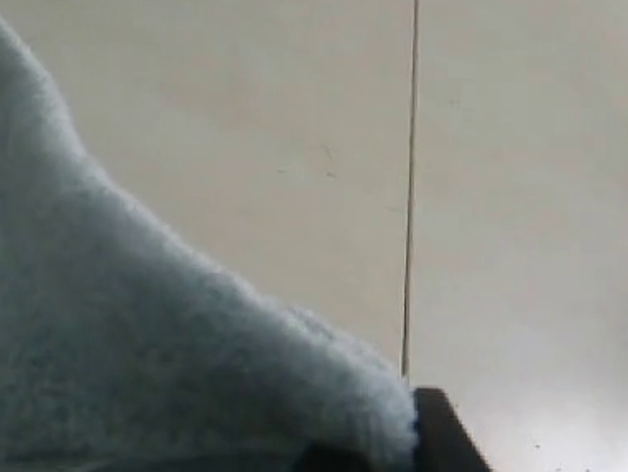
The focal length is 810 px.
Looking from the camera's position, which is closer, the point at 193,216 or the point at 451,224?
the point at 193,216

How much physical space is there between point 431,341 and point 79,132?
23.0 cm

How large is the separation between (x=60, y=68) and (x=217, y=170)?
82 mm

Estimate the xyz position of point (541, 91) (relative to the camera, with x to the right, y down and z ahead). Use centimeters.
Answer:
(17.9, -11.4, 62.6)

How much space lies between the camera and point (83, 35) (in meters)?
0.358

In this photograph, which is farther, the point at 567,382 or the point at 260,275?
the point at 567,382

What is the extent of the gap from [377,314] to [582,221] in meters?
0.260

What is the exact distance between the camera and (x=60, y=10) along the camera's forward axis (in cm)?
35.4

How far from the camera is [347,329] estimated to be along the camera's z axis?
426 mm

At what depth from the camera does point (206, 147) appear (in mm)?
390

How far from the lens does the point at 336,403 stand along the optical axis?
3.97 inches

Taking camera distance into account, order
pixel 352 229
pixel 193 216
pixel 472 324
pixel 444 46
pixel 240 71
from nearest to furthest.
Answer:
1. pixel 193 216
2. pixel 240 71
3. pixel 352 229
4. pixel 472 324
5. pixel 444 46

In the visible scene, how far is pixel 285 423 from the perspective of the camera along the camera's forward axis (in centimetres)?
10.5

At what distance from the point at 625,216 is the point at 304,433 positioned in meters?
0.640

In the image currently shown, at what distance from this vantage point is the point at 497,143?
56.6 cm

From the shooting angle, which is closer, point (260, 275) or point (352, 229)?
point (260, 275)

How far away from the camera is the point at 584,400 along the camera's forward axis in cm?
57.1

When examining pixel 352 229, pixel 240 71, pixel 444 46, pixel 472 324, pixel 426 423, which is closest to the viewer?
pixel 426 423

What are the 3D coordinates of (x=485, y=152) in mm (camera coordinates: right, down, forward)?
(119, -58, 553)

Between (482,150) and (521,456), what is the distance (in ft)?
0.671

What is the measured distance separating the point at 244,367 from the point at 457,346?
15.44 inches

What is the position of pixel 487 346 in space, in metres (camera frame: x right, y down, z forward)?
(0.110, 0.070, 0.506)

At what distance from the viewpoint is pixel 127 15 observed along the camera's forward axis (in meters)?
0.376
